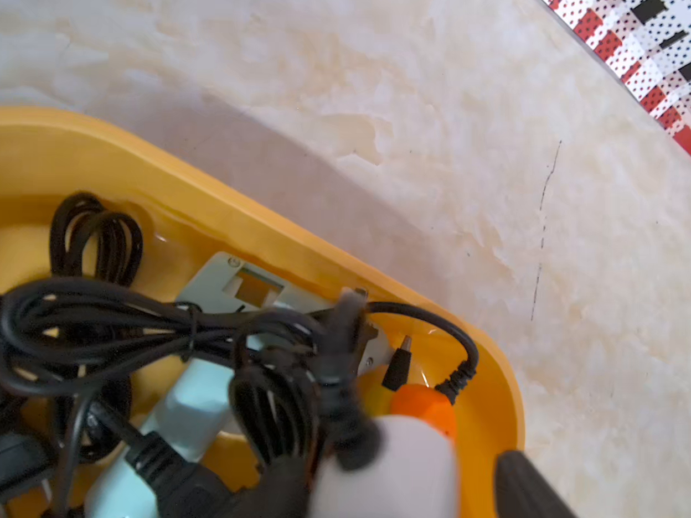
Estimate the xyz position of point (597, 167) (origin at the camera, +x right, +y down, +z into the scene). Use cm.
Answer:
(23.4, -7.9, 32.0)

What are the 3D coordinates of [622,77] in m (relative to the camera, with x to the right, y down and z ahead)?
(0.296, -0.181, 0.366)

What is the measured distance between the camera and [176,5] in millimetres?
218

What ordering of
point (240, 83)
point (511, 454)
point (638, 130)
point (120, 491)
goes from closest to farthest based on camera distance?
point (511, 454)
point (120, 491)
point (240, 83)
point (638, 130)

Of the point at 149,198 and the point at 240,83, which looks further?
the point at 240,83

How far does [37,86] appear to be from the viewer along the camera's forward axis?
0.631 feet

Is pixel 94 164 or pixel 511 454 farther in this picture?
pixel 94 164

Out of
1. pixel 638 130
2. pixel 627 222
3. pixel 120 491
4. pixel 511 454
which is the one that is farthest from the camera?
pixel 638 130

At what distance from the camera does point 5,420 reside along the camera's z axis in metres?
0.151

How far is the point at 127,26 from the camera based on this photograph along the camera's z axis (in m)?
0.208

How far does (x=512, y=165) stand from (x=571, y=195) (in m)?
0.068

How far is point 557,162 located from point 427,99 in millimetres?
132

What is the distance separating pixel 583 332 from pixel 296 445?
0.279 metres

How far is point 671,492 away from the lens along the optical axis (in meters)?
0.294

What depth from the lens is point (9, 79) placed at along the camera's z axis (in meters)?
0.190

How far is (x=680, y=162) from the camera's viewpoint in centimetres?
37.4

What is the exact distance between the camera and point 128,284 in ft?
0.573

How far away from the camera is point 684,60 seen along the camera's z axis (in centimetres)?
33.3

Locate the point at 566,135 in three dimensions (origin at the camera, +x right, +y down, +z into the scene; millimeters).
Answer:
(197, -103, 311)

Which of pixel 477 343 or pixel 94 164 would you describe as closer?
pixel 94 164

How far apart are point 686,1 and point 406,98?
11.13 inches

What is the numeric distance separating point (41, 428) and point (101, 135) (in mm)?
109

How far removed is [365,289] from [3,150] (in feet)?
0.422
